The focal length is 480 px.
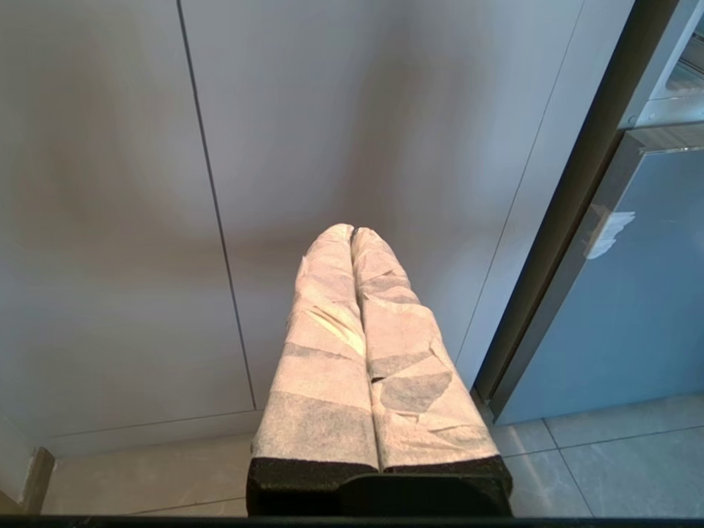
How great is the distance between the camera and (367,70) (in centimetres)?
54.1

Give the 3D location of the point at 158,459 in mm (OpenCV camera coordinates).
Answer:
(-424, 429, 998)

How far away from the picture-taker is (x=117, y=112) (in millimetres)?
497

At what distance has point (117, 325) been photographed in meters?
0.720

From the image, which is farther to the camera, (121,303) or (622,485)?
(622,485)

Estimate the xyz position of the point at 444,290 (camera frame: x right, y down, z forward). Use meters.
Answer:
(0.160, 0.048, 0.861)

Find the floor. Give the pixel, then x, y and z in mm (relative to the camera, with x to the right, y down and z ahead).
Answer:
(644, 455), at (659, 435, 1126)

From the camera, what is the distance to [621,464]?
111.1cm

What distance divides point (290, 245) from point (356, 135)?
192mm

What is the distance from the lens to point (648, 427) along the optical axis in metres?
1.172

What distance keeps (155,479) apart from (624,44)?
111.0 centimetres

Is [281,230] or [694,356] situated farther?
[694,356]

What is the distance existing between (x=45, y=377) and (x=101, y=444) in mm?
273

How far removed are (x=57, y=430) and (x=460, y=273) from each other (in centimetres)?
82.7

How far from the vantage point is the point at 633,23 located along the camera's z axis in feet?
1.998

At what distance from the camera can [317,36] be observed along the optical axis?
0.500 metres

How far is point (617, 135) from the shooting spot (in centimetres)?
67.3
